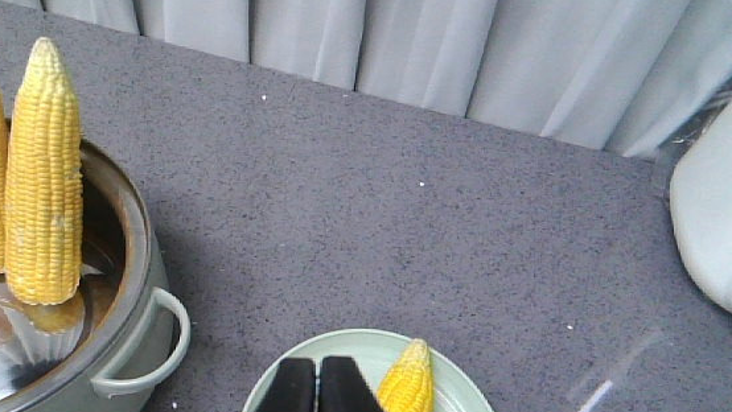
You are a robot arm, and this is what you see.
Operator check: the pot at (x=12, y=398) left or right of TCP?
Left.
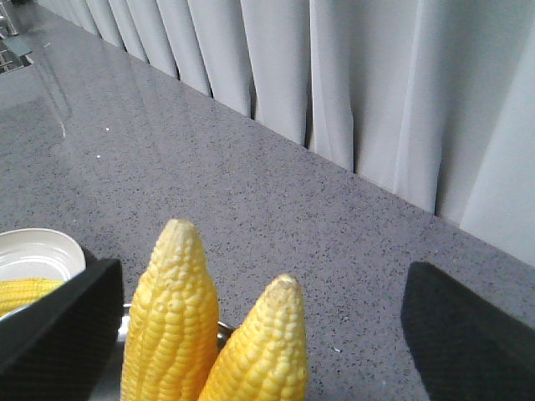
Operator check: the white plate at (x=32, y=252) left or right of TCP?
Left.
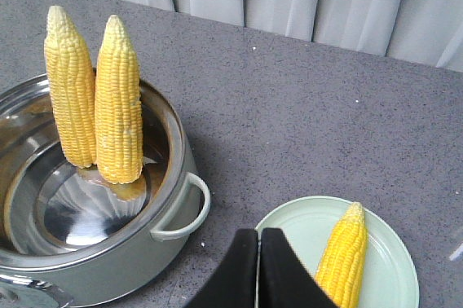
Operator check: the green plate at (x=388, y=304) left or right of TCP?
Right.
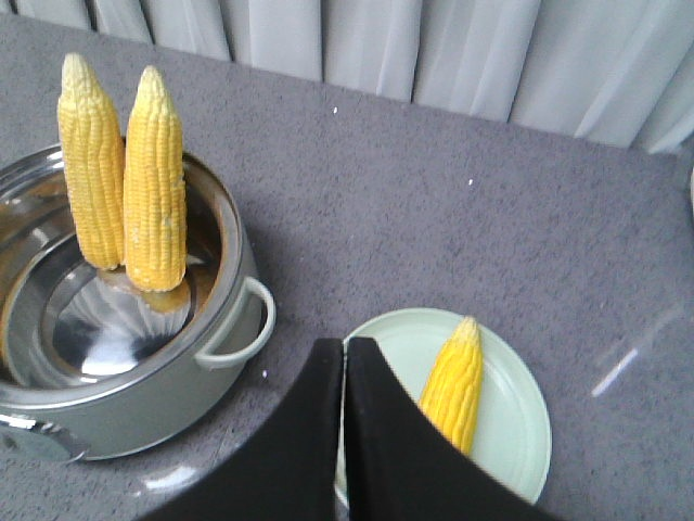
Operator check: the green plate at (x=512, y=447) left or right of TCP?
Right.
